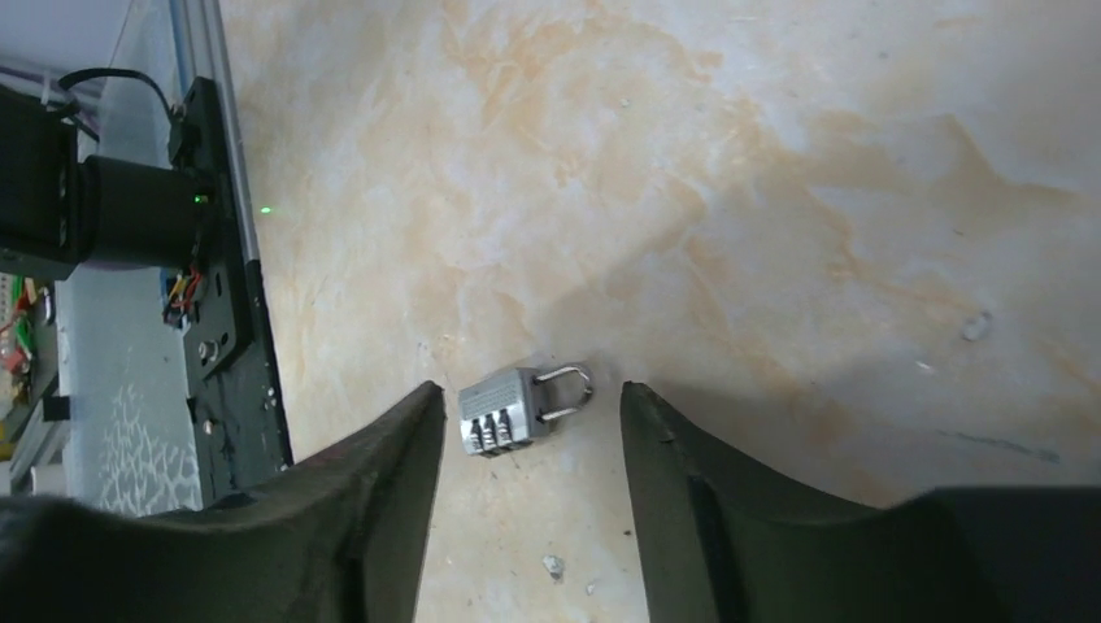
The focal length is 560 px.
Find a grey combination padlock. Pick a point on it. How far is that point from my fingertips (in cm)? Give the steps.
Where the fingertips would meet: at (535, 393), depth ≈ 14.9 cm
Grey combination padlock: at (507, 409), depth ≈ 17.4 cm
Ahead = object depth - fingertip depth = 17.4 - 14.9 = 2.5 cm
Right of the fingertips ≈ -1.0 cm
Down from the fingertips ≈ 0.9 cm
Straight-line distance = √(ahead² + right² + down²) = √(2.5² + (-1.0)² + 0.9²) = 2.8 cm
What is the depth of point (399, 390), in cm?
23.1
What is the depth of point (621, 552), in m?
0.158
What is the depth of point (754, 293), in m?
0.135
